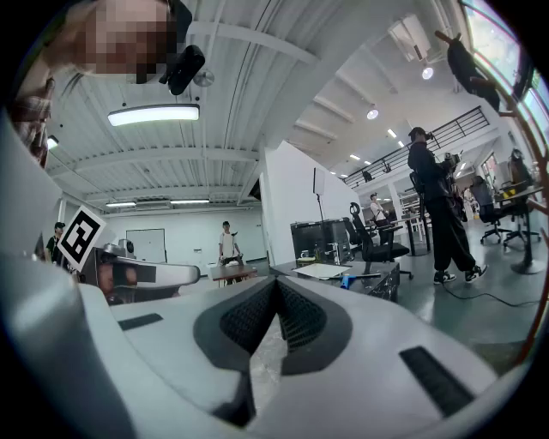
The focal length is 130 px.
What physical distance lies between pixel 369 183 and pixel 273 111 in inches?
226.63

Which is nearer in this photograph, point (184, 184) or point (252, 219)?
point (184, 184)

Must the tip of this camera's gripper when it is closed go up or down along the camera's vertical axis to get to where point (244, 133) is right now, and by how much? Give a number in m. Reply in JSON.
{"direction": "up", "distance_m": 1.457}

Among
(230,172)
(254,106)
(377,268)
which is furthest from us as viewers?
(230,172)

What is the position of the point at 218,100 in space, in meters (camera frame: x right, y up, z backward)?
(-0.785, 1.541, -1.302)

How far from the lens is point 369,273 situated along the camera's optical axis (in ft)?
2.039

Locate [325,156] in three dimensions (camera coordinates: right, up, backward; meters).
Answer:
(2.887, 3.551, -7.076)

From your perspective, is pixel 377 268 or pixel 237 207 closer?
pixel 377 268

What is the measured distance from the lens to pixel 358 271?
2.286 feet

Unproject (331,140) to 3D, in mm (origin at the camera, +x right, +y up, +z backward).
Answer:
(3179, 4433, -6625)

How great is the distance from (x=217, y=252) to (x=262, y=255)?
173.1cm

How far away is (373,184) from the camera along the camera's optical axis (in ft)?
16.973

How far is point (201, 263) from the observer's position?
166.32 inches

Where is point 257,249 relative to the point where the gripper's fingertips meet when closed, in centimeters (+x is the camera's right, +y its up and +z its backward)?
(-76.3, -130.5, -493.1)

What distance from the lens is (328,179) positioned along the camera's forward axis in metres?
3.991

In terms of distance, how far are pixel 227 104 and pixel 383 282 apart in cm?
239.0

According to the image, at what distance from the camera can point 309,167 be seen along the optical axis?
146.32 inches

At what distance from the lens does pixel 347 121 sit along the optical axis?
215.89 inches

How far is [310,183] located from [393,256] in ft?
8.939

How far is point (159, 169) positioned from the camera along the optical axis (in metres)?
2.294

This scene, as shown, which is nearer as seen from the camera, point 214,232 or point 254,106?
point 254,106

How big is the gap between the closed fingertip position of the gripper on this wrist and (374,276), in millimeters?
744

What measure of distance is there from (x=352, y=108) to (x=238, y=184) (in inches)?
250.84

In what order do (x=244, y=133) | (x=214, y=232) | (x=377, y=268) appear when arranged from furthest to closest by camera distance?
(x=214, y=232) > (x=244, y=133) > (x=377, y=268)

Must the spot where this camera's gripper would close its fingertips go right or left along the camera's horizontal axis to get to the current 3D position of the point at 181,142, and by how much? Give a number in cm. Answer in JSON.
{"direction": "left", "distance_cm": 168.3}

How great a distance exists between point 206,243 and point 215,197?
68.50 inches

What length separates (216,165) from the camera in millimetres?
2733
